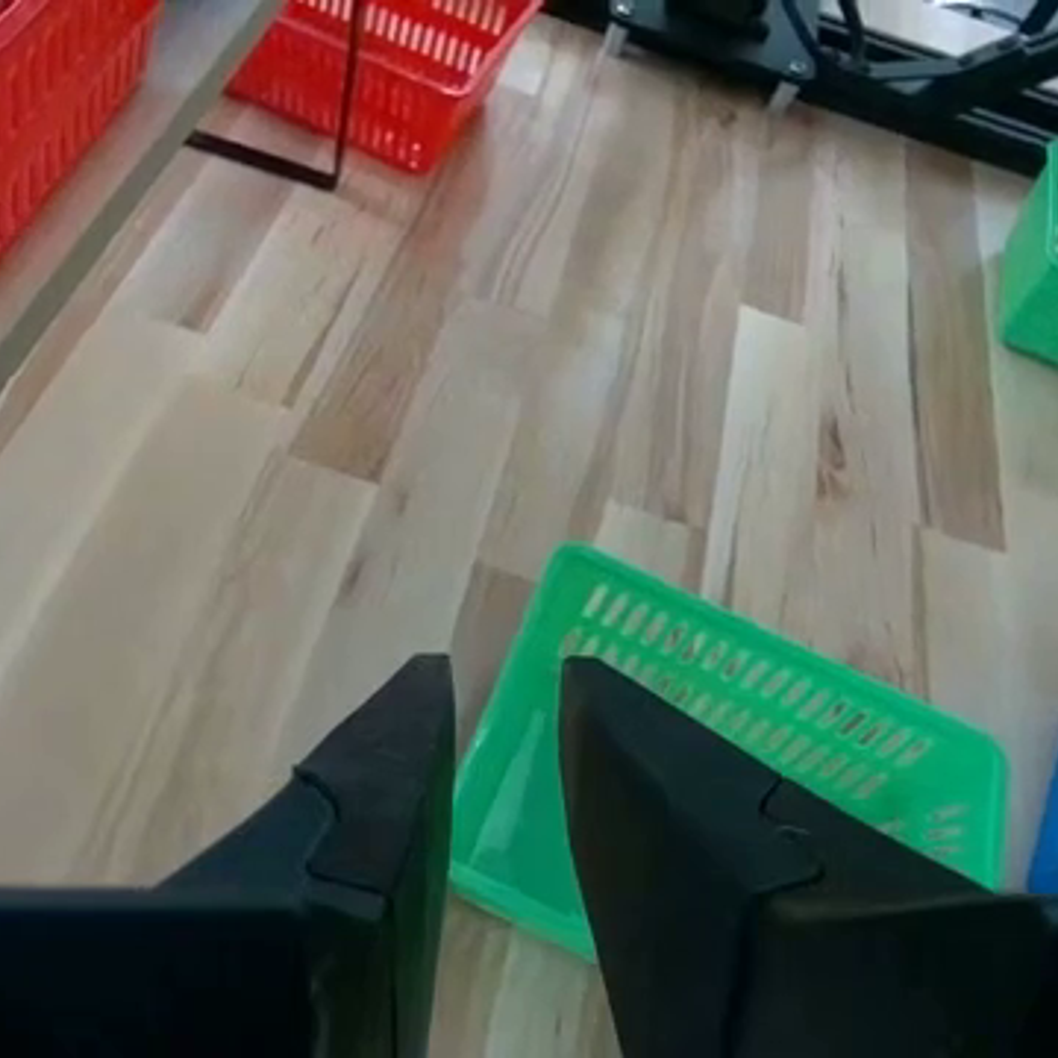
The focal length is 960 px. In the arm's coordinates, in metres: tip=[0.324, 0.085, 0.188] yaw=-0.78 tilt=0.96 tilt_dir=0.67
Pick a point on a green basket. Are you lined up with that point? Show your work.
Green basket: pixel (839, 753)
Spot straight below the gripper: (353, 997)
Offset right in the image ≈ 0.160 m
Offset up in the image ≈ 0.077 m
Image right, in the arm's axes = (cos(yaw), sin(yaw)) = (cos(-0.78), sin(-0.78)) = (0.711, -0.703)
Image up, in the arm's axes = (-sin(yaw), cos(yaw)) = (0.703, 0.711)
Move = offset right × image right + offset up × image up = 0.160 × (0.711, -0.703) + 0.077 × (0.703, 0.711) = (0.168, -0.058) m
Goal = tip + move = (0.324, 0.085) + (0.168, -0.058) = (0.492, 0.027) m
Distance to move = √(0.168² + (-0.058)²) = 0.178 m
Lined up (within 0.02 m)? 0.178 ≥ 0.02, so no
